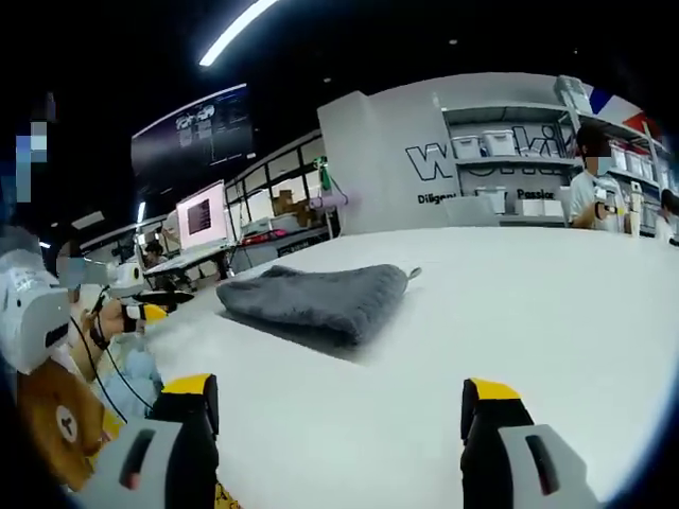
I want the one farther from the camera, the point at <371, 323> or the point at <358, 296>.
The point at <358, 296>.

please estimate depth for the point at <381, 200>
2.75 meters.

At what distance from the camera does the point at <294, 191> appear?
4.23 meters.

How far would I have to move to get from the point at <469, 206> to the point at <371, 323> in a straight line?
1.49 meters.

Less than 2 meters between the lens and the point at <469, 206>? Yes or no?
Yes.

Okay, the point at <396, 226> versus the point at <266, 154>: which one's closer to the camera?
The point at <396, 226>.

